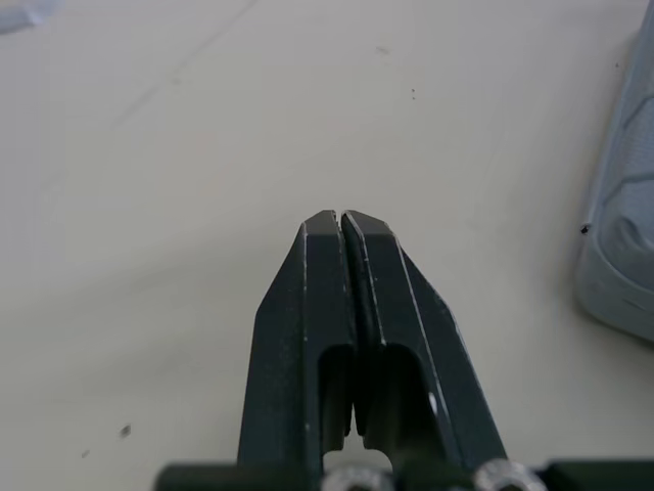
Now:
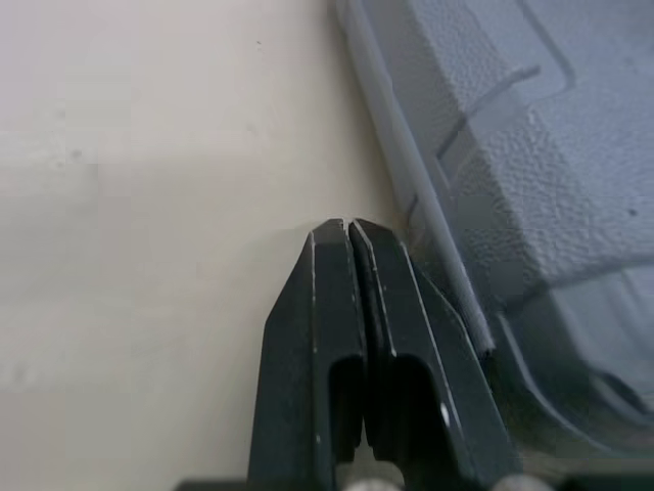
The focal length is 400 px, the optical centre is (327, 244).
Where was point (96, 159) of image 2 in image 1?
hidden
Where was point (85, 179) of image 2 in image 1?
hidden
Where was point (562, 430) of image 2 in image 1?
out of view
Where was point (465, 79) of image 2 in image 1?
out of view
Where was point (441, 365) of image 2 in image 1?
on the gripper
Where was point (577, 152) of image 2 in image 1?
out of view
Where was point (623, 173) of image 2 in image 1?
out of view
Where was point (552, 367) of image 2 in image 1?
out of view
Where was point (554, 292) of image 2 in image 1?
out of view
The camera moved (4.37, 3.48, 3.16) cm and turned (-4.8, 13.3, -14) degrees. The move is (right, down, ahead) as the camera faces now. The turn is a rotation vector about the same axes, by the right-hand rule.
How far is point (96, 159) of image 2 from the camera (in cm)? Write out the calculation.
Match in image 1: hidden, so can't triangulate
Depth by eye ≈ 11.1 cm
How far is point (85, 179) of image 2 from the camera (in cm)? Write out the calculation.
Match in image 1: hidden, so can't triangulate
Depth by eye ≈ 10.7 cm
